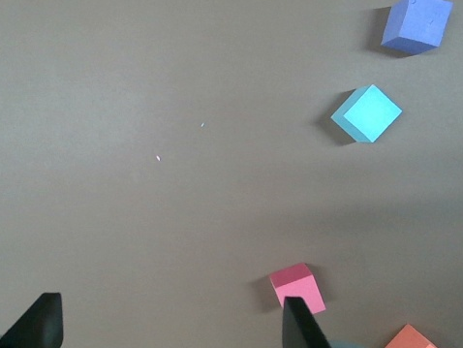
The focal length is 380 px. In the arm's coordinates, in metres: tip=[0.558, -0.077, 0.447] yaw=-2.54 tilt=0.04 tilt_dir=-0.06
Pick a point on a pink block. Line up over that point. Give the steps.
Pink block: pixel (293, 281)
Spot straight below the gripper: (200, 194)
Offset right in the picture ≈ 0.140 m
Offset up in the picture ≈ -0.128 m
Picture right, in the arm's axes = (cos(yaw), sin(yaw)) = (cos(-2.54), sin(-2.54)) = (-0.824, -0.566)
Picture up, in the arm's axes = (-sin(yaw), cos(yaw)) = (0.566, -0.824)
Move = offset right × picture right + offset up × picture up = 0.140 × (-0.824, -0.566) + (-0.128) × (0.566, -0.824) = (-0.188, 0.026) m
New position = tip + move = (0.558, -0.077) + (-0.188, 0.026) = (0.370, -0.051) m
Distance to move = √((-0.188)² + 0.026²) = 0.190 m
Lined up before moving (within 0.02 m)? 0.190 ≥ 0.02, so no
